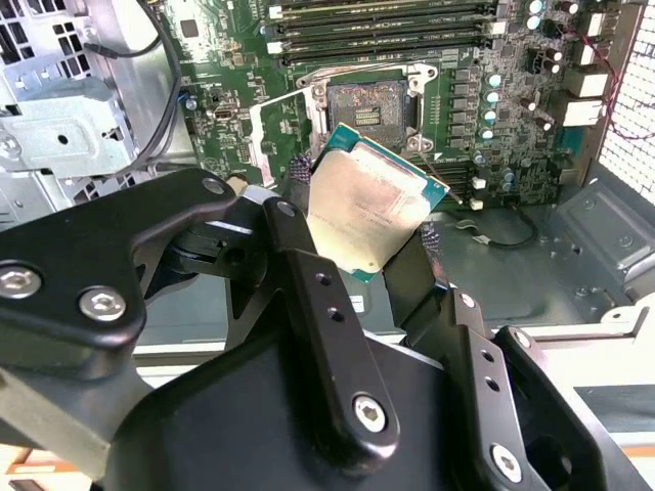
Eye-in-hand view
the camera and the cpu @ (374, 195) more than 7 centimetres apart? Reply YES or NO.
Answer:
YES
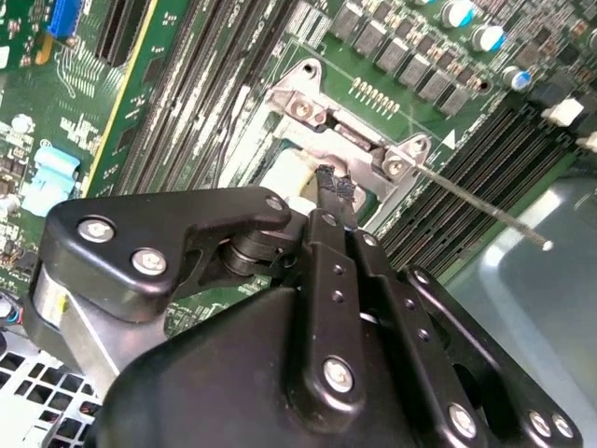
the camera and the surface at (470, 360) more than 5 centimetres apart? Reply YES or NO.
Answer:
YES
